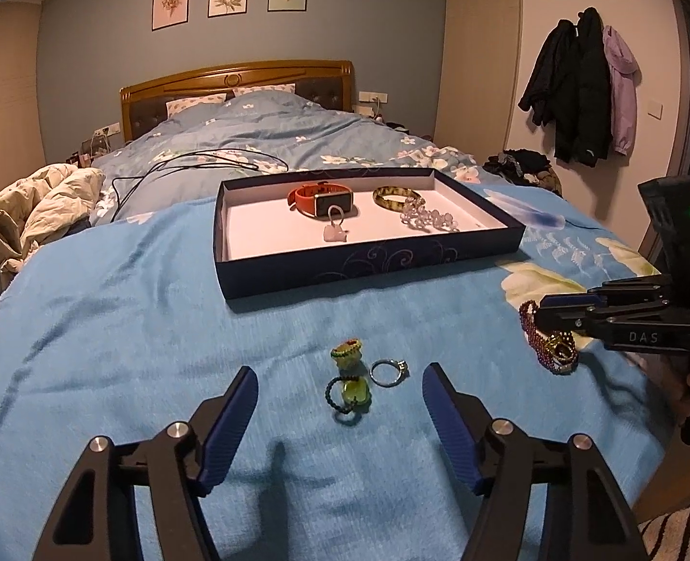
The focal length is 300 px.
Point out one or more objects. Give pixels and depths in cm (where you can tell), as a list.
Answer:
- green stone (348, 400): 14.1 cm
- clear bead string (429, 217)
- dark blue tray (368, 265): 22.9 cm
- amber bangle (395, 197)
- orange watch (322, 199): 30.0 cm
- black cable (204, 165)

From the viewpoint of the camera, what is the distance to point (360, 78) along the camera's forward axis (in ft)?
6.69

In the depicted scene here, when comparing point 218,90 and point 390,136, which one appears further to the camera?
point 218,90

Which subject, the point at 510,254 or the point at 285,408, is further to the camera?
the point at 510,254

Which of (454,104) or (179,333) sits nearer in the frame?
(179,333)

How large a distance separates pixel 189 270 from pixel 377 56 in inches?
100.31

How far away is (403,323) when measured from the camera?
0.20 meters

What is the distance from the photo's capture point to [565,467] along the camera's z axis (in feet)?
0.17

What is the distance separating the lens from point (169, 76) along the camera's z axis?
60.19 inches

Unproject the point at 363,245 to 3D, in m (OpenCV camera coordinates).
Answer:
(0.013, -0.025, 0.215)

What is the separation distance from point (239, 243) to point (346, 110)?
2242mm

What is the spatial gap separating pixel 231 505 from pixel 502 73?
7.906ft

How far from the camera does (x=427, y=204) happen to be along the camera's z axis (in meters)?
0.37

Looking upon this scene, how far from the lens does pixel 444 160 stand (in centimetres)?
86.5

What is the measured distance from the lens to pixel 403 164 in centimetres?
86.2

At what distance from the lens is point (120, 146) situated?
5.521ft

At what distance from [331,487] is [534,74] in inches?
79.99

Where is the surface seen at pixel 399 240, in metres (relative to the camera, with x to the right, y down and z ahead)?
(0.042, -0.031, 0.224)
